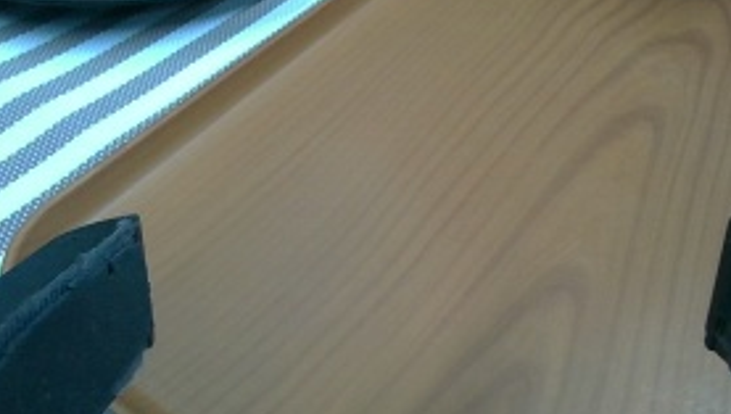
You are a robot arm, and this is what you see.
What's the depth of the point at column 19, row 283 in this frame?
7 cm
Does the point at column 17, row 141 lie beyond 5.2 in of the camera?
yes
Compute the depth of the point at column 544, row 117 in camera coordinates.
23 cm
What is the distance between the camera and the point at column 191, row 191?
19 cm
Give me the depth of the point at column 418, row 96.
23 cm
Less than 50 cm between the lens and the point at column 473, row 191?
yes
